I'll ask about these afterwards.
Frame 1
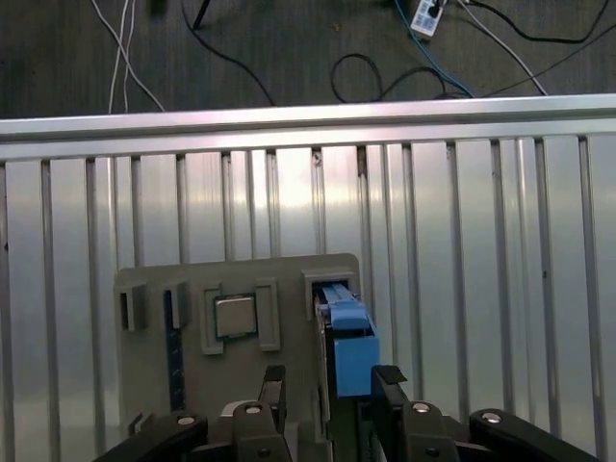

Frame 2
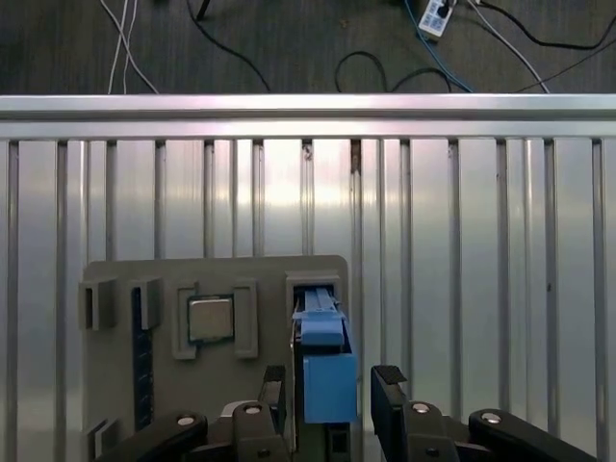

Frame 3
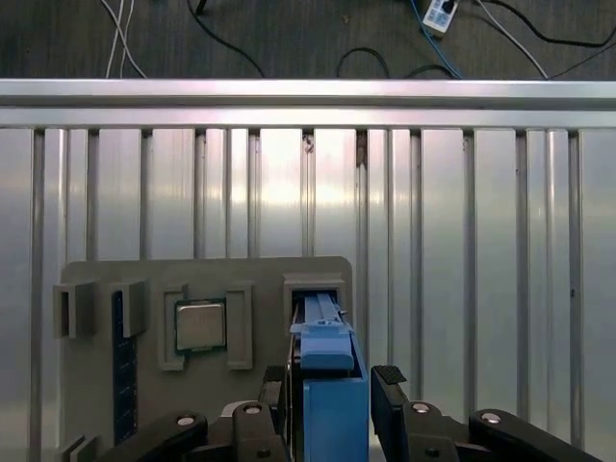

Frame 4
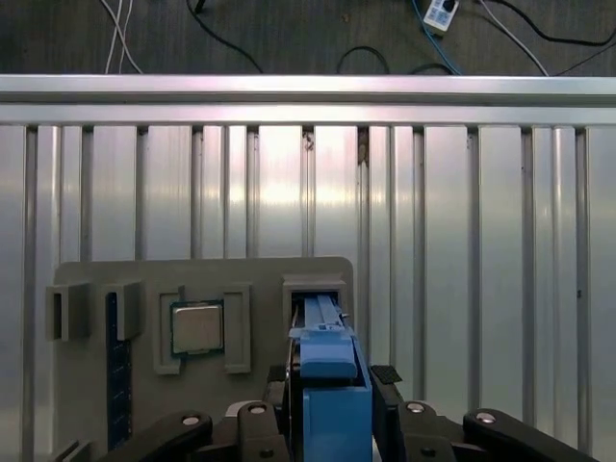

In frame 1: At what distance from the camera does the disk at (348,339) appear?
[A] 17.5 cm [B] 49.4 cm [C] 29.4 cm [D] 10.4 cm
A
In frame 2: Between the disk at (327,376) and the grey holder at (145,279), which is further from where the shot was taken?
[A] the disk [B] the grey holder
B
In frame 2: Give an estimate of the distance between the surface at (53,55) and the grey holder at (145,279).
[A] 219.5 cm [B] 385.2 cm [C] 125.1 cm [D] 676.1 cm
C
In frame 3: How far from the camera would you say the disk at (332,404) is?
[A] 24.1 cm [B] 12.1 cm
B
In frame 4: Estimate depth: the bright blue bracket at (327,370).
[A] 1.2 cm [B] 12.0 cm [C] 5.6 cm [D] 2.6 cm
B
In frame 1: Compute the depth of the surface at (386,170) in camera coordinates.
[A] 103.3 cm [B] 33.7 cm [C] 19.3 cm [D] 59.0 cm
B
